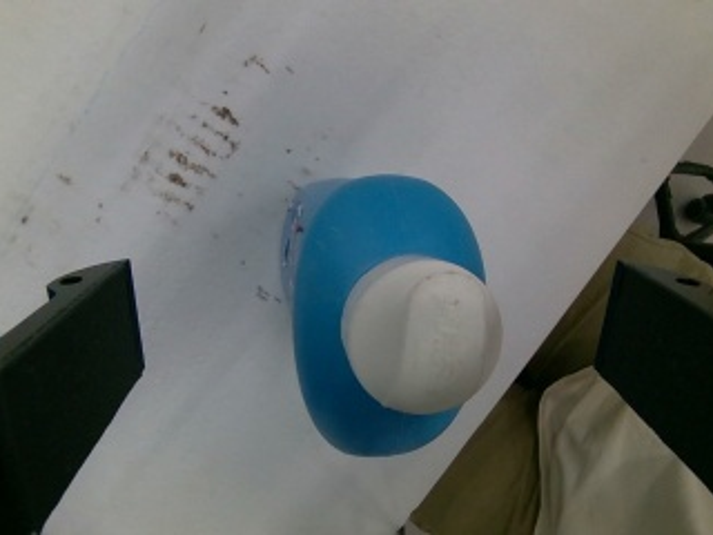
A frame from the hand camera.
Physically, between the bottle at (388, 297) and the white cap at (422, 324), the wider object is the bottle.
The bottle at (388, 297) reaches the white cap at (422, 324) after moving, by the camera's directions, 0.6 centimeters right, 0.5 centimeters down and 0.4 centimeters back.
